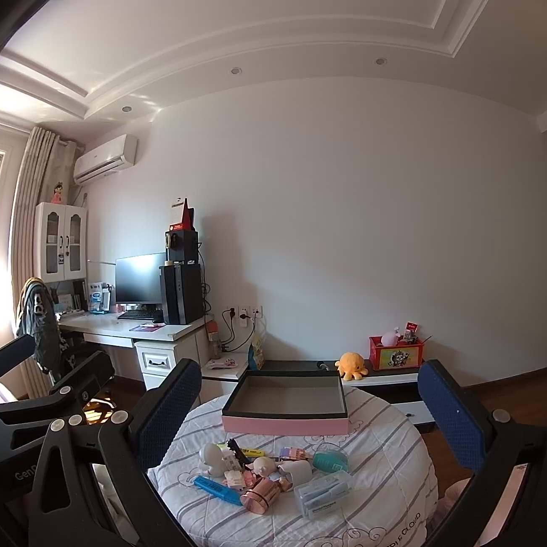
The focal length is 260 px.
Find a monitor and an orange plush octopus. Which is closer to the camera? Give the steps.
Monitor: at (138, 277), depth ≈ 164.7 cm
Orange plush octopus: at (350, 364), depth ≈ 146.2 cm
Comparison: 146.2 < 164.7
Closer: orange plush octopus
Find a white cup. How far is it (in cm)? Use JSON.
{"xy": [297, 468], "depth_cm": 36.2}
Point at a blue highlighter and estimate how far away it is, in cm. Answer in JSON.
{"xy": [215, 488], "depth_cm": 32.0}
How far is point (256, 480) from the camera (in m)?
0.357
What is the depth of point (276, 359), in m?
1.789
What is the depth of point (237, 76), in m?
1.494
